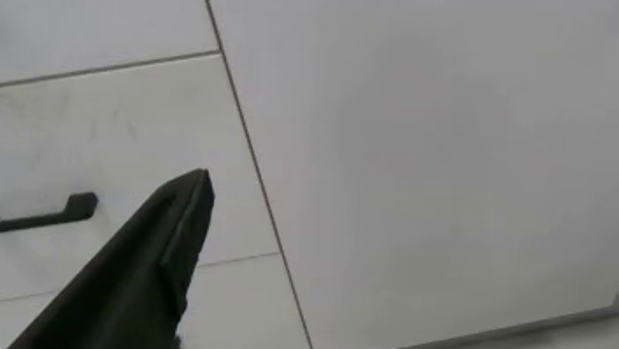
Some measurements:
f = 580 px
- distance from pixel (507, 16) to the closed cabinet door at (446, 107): 3.3 in
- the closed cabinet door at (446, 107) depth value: 17.8 in
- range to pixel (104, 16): 15.7 in
